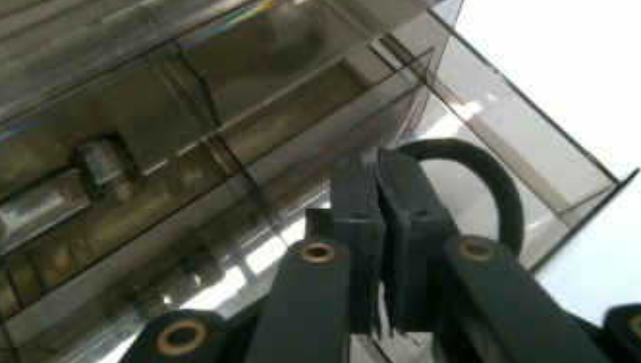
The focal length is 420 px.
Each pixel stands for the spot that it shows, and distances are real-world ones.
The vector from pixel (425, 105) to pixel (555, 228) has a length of 7.0 centimetres.
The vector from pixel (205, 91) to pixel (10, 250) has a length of 4.2 centimetres.
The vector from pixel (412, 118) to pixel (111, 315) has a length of 12.9 centimetres.
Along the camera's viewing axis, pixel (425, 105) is 16.5 centimetres out.
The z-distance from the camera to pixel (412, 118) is 17.1 centimetres.
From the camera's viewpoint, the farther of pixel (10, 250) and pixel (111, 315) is pixel (111, 315).
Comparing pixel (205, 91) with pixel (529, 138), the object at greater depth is pixel (529, 138).
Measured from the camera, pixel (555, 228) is 16.4 centimetres away.
